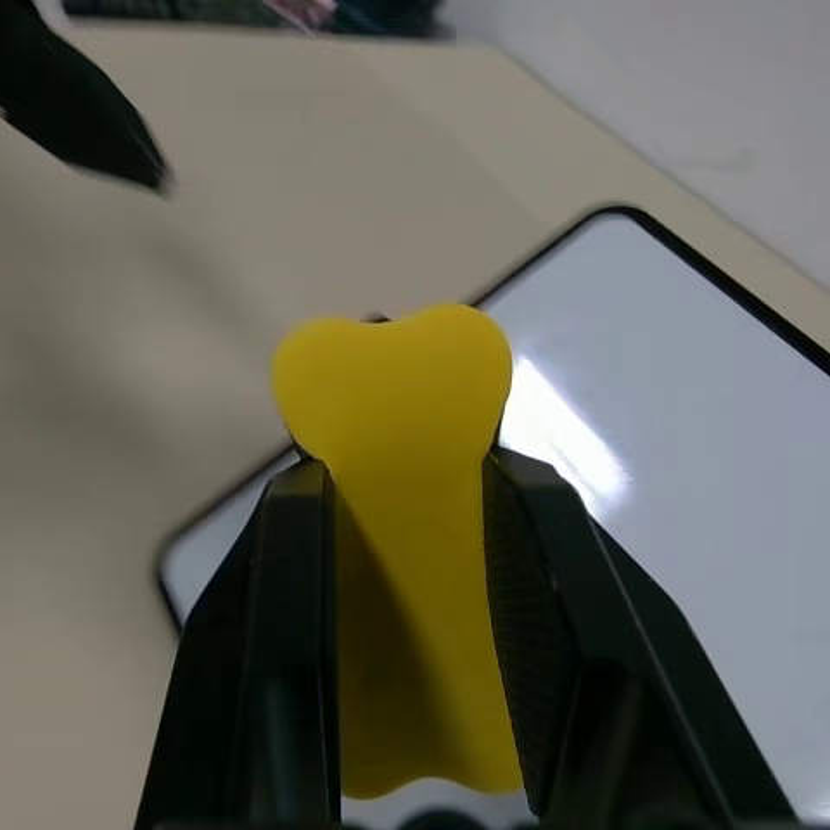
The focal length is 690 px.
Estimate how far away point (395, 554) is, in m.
0.10
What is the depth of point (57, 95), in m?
0.17
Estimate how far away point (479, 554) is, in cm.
9.6
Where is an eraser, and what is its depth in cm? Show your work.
Position in the image: (395, 417)
Edges: (388, 319), (411, 781)
Size in pixels = sqrt((411 - 388)**2 + (781 - 319)**2) = 463 px
Actual size ~ 6.4 cm
Distance from the camera = focal length * actual size / size in pixels = 690 * 6.4 / 463 = 9.5 cm
